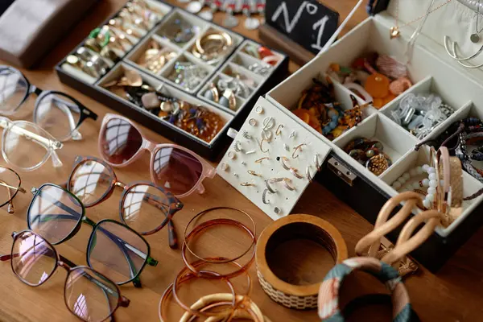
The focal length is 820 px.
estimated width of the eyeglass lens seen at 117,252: 0.053 m
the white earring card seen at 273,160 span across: 0.098 m
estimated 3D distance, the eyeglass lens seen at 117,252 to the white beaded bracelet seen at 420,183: 0.304 m
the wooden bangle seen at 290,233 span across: 0.085 m
